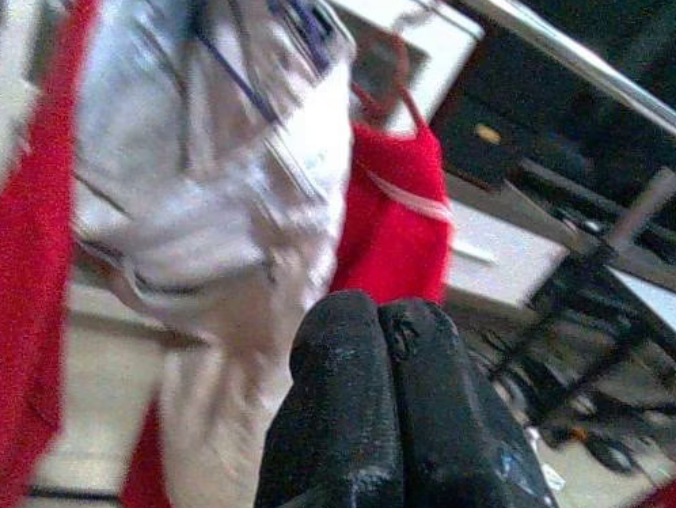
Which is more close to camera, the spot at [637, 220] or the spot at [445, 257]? The spot at [445, 257]
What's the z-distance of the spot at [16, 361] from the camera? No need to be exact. 342 mm
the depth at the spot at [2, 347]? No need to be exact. 335 mm
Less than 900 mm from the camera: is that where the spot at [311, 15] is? Yes
